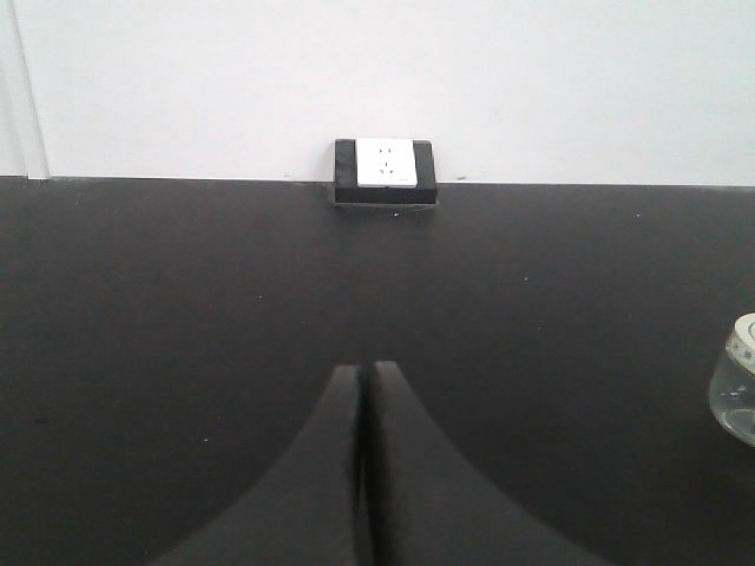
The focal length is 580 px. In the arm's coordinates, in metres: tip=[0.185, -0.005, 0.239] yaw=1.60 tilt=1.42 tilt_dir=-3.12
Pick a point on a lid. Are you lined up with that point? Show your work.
Lid: pixel (740, 344)
Spot straight below the gripper: below the image
Error right in the image ~ 0.282 m
Error up in the image ~ 0.238 m
Image right, in the arm's axes = (cos(yaw), sin(yaw)) = (cos(1.60), sin(1.60)) = (-0.029, 1.000)
Image up, in the arm's axes = (-sin(yaw), cos(yaw)) = (-1.000, -0.029)
Move = error right * image right + error up * image up = 0.282 * (-0.029, 1.000) + 0.238 * (-1.000, -0.029) = (-0.246, 0.275) m
New position = tip + move = (0.185, -0.005) + (-0.246, 0.275) = (-0.061, 0.270) m
Distance to move = sqrt((-0.246)**2 + 0.275**2) = 0.369 m
Lined up (within 0.02 m)? 0.369 >= 0.02, so no
